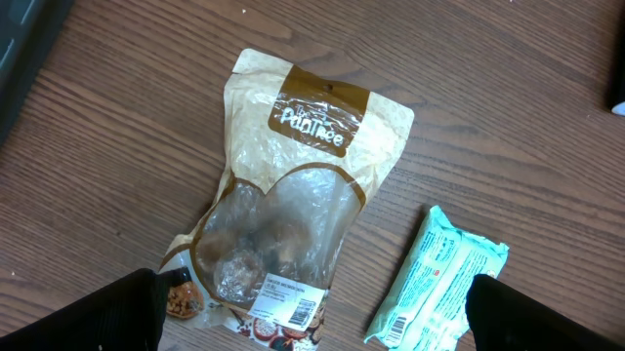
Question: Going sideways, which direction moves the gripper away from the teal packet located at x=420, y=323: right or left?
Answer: Left.

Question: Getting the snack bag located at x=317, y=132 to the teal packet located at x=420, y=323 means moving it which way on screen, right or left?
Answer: Right.

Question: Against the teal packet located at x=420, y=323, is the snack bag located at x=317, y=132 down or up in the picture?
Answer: Up.

